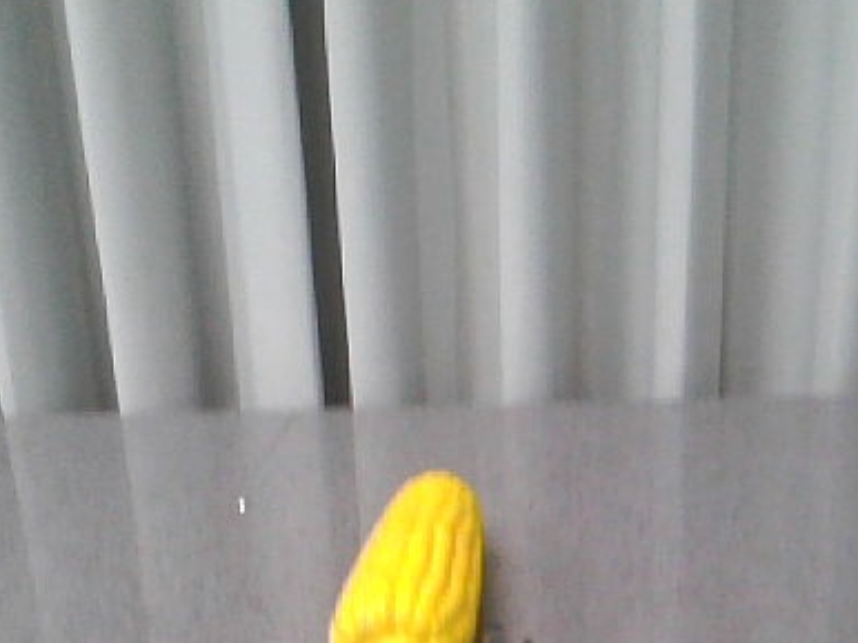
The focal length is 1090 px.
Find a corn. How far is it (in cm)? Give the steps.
Position in the image: (410, 604)
Endpoints: (356, 565), (477, 626)
Size in pixels = sqrt((477 - 356)^2 + (626 - 565)^2) = 136 px
True size ≈ 5.2 cm
Distance from the camera = focal length * true size / size in pixels = 1090 * 5.2 / 136 = 41.7 cm
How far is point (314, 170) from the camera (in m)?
0.772
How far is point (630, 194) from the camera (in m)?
0.756
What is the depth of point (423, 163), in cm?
76.7
